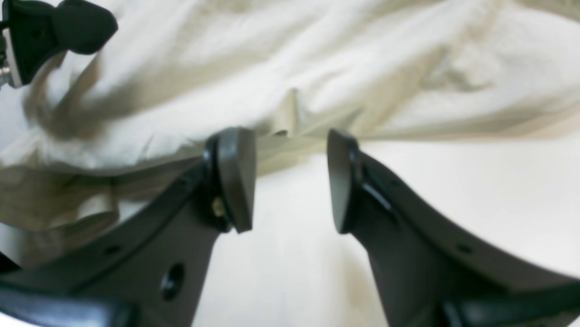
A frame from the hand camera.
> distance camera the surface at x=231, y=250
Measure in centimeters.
Somewhere near 19.3cm.
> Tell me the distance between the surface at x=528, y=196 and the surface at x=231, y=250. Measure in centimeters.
Around 21.4cm, point to point.
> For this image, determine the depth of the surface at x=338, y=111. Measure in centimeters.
It's roughly 16.7cm from the lens.
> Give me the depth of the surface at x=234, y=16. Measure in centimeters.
Close to 18.4cm.
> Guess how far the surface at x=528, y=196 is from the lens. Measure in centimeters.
Somewhere near 16.6cm.
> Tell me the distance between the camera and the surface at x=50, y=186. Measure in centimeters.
I'd say 21.4cm.
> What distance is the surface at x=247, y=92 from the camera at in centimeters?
That's 18.5cm.
